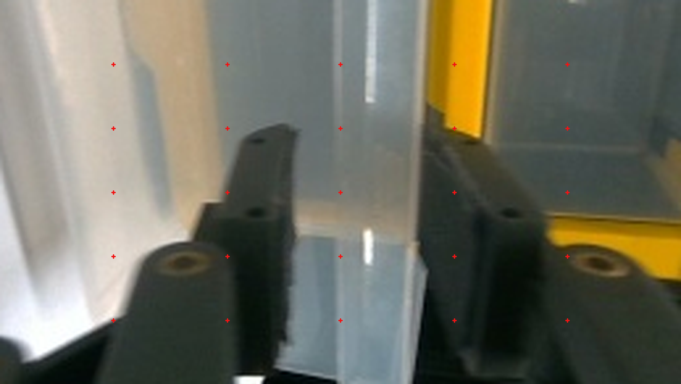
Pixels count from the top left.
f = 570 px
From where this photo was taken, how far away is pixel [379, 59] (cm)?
9.4
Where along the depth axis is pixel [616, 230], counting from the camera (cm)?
19.7
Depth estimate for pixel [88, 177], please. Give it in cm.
17.7
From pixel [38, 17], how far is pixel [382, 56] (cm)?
10.7
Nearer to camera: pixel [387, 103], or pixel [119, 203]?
pixel [387, 103]
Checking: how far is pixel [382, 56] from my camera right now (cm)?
9.3
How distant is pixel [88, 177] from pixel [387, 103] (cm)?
12.0
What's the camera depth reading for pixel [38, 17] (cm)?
14.8
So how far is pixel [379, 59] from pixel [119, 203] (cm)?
13.4
